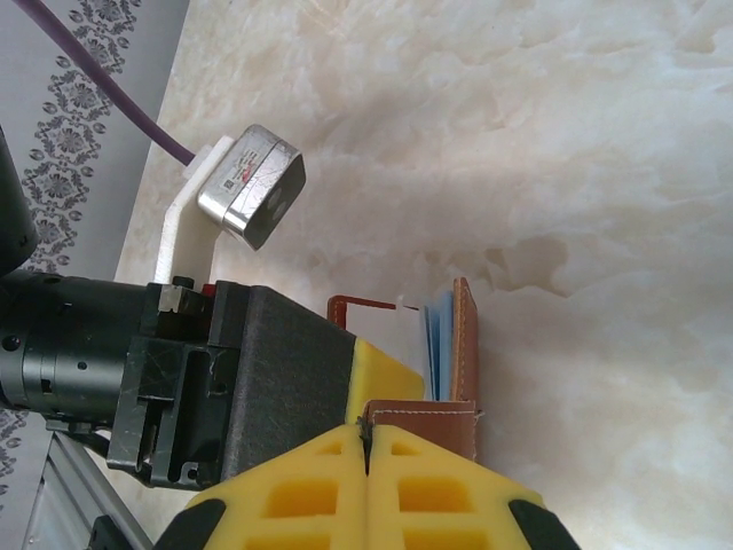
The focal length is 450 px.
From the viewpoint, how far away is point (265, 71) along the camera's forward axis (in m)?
0.408

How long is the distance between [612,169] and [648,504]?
0.435 ft

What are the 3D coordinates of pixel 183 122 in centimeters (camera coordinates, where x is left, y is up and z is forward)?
(20.8, 18.0, 50.9)

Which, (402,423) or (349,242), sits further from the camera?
(349,242)

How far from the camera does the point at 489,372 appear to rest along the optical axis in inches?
8.31

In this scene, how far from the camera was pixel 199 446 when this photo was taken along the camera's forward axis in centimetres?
13.8

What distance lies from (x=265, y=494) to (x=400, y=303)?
0.191m

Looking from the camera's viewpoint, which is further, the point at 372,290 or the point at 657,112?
the point at 372,290

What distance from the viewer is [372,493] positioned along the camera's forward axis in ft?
0.215

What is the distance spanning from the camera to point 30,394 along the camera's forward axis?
0.161m

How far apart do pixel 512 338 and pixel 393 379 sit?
84 millimetres

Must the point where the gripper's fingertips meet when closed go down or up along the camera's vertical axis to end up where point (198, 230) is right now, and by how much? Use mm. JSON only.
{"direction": "up", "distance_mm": 54}

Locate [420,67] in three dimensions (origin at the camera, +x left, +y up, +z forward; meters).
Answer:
(-0.034, 0.132, 0.279)

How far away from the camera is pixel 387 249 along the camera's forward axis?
0.268 metres

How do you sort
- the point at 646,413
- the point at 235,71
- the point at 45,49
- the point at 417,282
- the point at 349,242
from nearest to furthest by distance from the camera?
the point at 646,413 < the point at 417,282 < the point at 349,242 < the point at 235,71 < the point at 45,49

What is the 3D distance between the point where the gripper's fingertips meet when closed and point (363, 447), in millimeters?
14

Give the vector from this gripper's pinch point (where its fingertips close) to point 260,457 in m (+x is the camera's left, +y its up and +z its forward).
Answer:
(0.031, -0.016, 0.036)

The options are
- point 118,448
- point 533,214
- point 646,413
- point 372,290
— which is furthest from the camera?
point 372,290

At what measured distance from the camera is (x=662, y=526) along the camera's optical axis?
0.517ft

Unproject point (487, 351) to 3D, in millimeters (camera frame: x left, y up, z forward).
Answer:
(-57, -34, 214)

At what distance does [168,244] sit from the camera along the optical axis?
0.165m

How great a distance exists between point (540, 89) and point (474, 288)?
104 mm

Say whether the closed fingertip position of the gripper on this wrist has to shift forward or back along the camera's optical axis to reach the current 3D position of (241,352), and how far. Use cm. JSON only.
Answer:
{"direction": "forward", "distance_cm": 4.4}

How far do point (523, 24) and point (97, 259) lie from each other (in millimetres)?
582

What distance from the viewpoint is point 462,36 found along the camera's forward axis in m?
0.262

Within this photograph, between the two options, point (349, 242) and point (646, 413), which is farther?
point (349, 242)

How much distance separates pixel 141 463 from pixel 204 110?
1.401 feet
